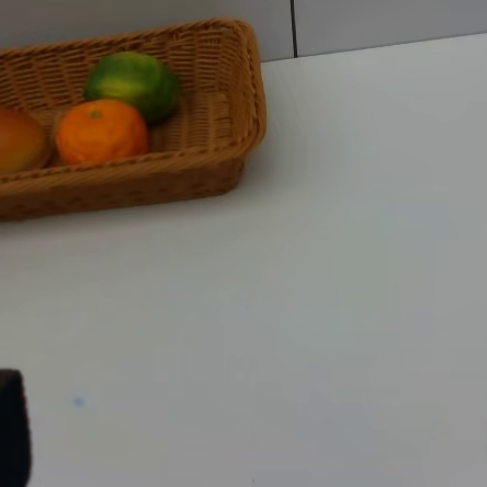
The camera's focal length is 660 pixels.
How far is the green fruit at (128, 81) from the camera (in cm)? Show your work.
Physical size ≈ 7.6 cm
Opposite edges: (94, 68), (177, 100)
Apparent size = √((177 - 94)² + (100 - 68)²) = 89 px
Distance = focal length × physical size / apparent size = 660 × 7.6 / 89 = 56.4 cm
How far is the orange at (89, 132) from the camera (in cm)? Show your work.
Physical size ≈ 7.1 cm
Opposite edges: (56, 140), (143, 122)
Apparent size = √((143 - 56)² + (140 - 122)²) = 89 px
Distance = focal length × physical size / apparent size = 660 × 7.1 / 89 = 52.7 cm
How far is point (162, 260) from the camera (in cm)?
51.0
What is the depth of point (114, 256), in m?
0.52
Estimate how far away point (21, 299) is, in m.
0.50
